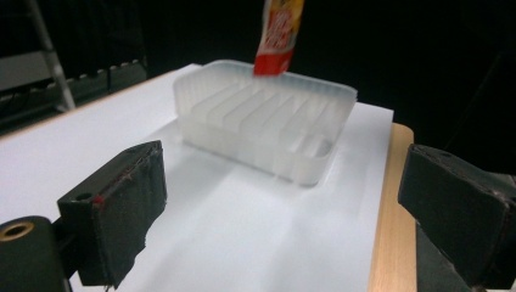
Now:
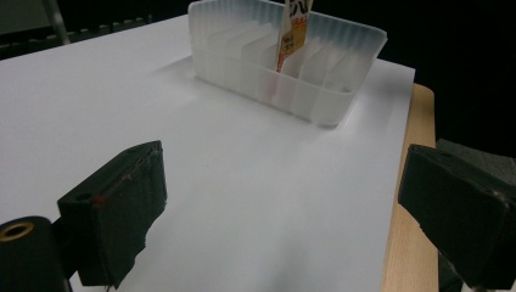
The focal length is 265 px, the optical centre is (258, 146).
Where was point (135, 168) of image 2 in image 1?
on the gripper
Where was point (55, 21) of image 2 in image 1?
[55, 72]
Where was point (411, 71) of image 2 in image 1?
[390, 112]
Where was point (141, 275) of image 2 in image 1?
out of view
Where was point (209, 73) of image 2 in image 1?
[196, 138]
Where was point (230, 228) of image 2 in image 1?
out of view
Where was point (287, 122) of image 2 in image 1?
[270, 183]
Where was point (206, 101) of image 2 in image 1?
[193, 167]
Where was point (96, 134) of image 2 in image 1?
hidden
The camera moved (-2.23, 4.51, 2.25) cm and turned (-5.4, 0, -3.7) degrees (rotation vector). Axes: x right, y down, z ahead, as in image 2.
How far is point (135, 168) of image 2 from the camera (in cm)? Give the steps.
Same point in image 1: it moves with the camera, so can't triangulate
Depth by eye ≈ 7.8 cm
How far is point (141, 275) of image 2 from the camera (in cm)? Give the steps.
Same point in image 1: out of view, so can't triangulate
Depth by eye ≈ 16.4 cm
